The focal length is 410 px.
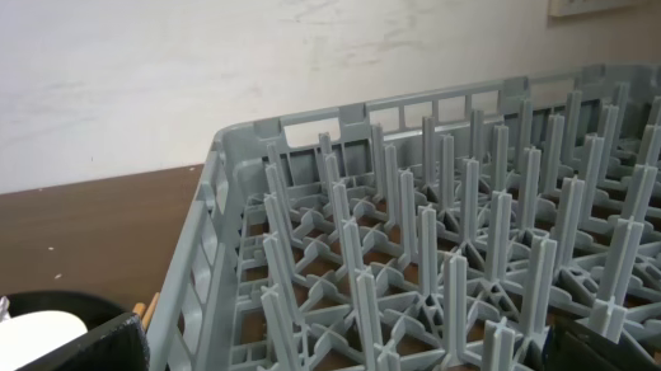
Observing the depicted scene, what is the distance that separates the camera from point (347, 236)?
10.95 inches

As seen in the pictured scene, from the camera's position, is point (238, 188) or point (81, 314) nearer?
point (81, 314)

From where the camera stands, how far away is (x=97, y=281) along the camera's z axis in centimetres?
41.7

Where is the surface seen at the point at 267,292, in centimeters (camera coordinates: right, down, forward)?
(-3.5, 5.9, 22.8)

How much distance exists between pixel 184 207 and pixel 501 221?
1.256 ft

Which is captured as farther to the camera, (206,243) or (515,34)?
(515,34)

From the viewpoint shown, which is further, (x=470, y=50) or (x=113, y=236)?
(x=470, y=50)

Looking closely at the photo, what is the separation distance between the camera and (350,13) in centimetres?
55.2

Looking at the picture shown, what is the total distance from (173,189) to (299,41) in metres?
0.268

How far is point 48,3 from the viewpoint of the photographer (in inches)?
20.72

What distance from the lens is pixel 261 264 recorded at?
38.1cm

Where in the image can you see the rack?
[470,263]

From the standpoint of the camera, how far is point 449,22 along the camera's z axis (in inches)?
22.19

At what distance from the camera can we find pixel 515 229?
0.375m

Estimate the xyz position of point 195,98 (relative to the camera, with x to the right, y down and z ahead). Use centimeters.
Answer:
(-19.3, -12.4, 59.3)

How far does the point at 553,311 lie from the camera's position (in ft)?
0.969

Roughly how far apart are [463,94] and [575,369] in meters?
0.422

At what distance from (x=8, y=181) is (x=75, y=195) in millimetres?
127
